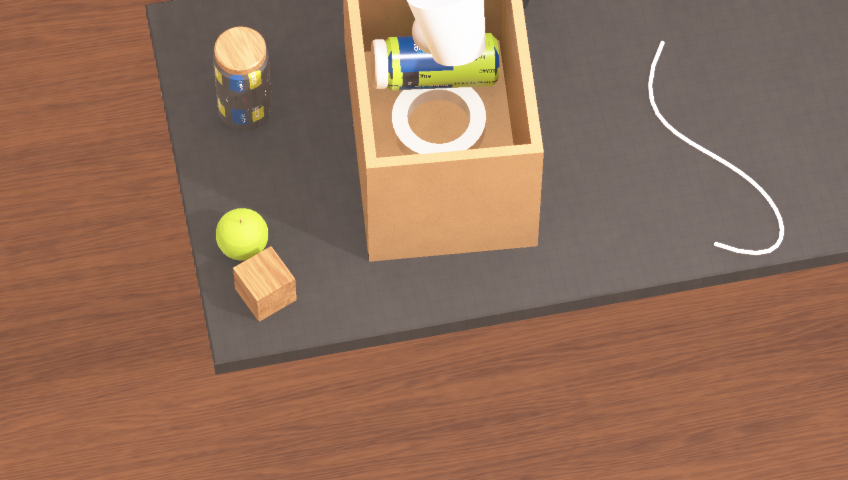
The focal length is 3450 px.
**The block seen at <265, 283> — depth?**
3.98 metres

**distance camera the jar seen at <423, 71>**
4.09 metres

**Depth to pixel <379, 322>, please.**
4.02 metres

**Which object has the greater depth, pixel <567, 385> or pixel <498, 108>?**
pixel <567, 385>

